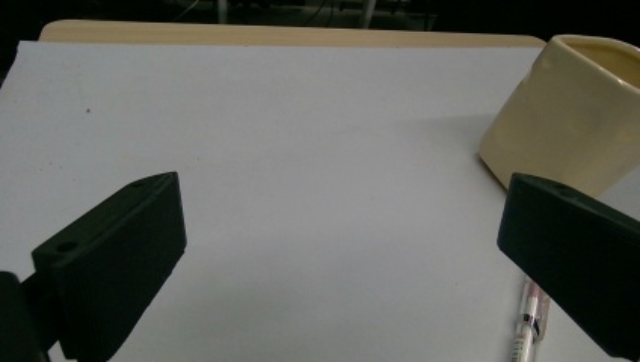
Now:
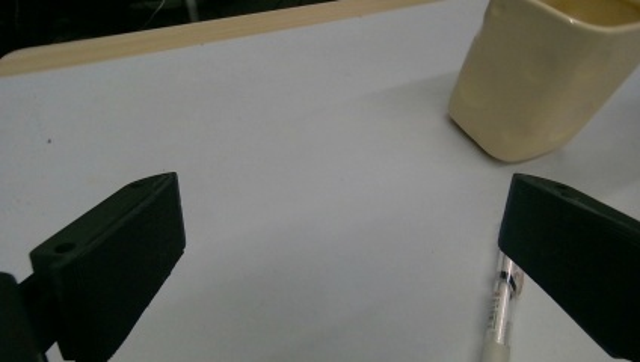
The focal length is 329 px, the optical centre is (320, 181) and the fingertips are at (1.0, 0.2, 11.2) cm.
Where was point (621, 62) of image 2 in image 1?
out of view
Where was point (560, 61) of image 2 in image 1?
[604, 118]
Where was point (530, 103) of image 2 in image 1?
[568, 154]
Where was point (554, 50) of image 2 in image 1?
[600, 107]
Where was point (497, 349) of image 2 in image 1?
out of view
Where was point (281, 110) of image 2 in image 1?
[317, 122]
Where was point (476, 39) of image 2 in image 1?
[520, 87]
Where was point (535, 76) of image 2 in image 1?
[576, 129]
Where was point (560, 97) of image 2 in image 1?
[598, 153]
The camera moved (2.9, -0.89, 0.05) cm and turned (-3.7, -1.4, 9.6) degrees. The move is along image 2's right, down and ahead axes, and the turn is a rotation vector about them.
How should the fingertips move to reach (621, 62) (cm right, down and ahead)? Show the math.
In image 1: out of view, so can't triangulate
Depth ~ 19.8 cm
Right of the camera ~ 18.3 cm
Down from the camera ~ -7.2 cm
Offset = (right, down, depth) - fingertips = (18.3, -7.2, 19.8) - (1.0, 0.2, 11.2) = (17.3, -7.4, 8.6) cm
Between the fingers? no
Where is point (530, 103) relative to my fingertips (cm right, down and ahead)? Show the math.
In image 1: (568, 154)
Lens distortion: small
Corrected for the turn = (568, 154) rotated by (3.7, 1.4, -9.6) degrees = (574, 89)
Shift in x = 574 - 530 = 44 px
Pixels from centre = 574 - 320 = 254 px
Depth = (focal length * move right - pixels from centre * move ahead) / shift = (329 * 2.9 - 254 * 0.05) / 44 = (954.1 - 12.7) / 44 = 941.4 / 44 = 21.4 cm
Right of the camera = (x - centre x) * depth / focal length = (530 - 320) * 21.4 / 329 = 13.7 cm
Down from the camera = (y - centre y) * depth / focal length = (103 - 181) * 21.4 / 329 = -5.1 cm
Offset = (right, down, depth) - fingertips = (13.7, -5.1, 21.4) - (1.0, 0.2, 11.2) = (12.7, -5.3, 10.2) cm
Between the fingers? no
